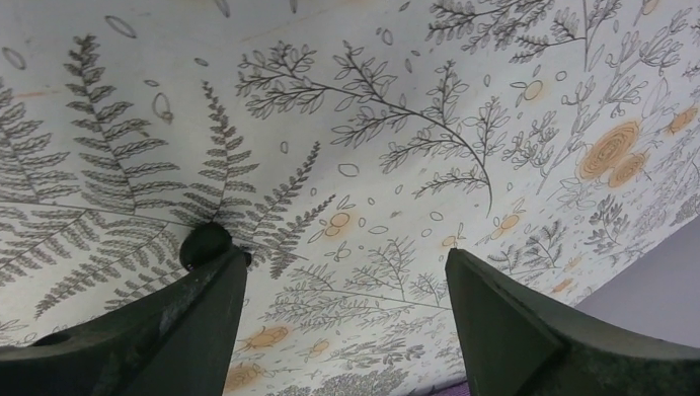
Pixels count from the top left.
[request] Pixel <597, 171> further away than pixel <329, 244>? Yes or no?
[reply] Yes
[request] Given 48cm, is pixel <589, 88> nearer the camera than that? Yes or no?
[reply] Yes
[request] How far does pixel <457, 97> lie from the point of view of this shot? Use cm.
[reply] 16.0cm
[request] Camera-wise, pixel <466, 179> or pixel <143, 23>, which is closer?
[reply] Pixel <143, 23>
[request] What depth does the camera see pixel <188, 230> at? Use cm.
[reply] 14.9cm
